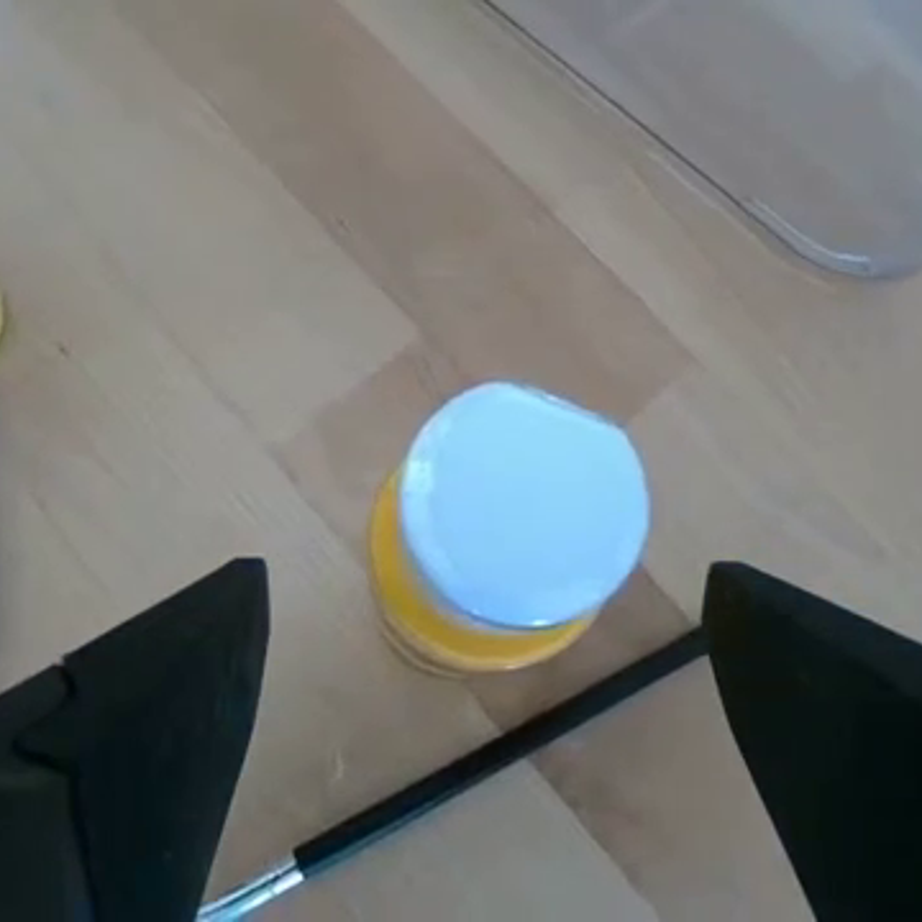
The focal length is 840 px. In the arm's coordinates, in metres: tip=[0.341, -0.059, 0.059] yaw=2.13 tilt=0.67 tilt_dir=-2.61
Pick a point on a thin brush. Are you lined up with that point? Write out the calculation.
Thin brush: pixel (449, 784)
Going straight down, the gripper lands at: (499, 594)
Error right in the picture ≈ -0.003 m
Error up in the picture ≈ -0.029 m
Picture right, in the arm's axes = (cos(yaw), sin(yaw)) = (cos(2.13), sin(2.13)) = (-0.531, 0.848)
Picture up, in the arm's axes = (-sin(yaw), cos(yaw)) = (-0.848, -0.531)
Move = error right × picture right + error up × picture up = -0.003 × (-0.531, 0.848) + (-0.029) × (-0.848, -0.531) = (0.026, 0.013) m
New position = tip + move = (0.341, -0.059) + (0.026, 0.013) = (0.367, -0.046) m
Length of the move = √(0.026² + 0.013²) = 0.029 m
Lined up (within 0.02 m)? 0.029 ≥ 0.02, so no
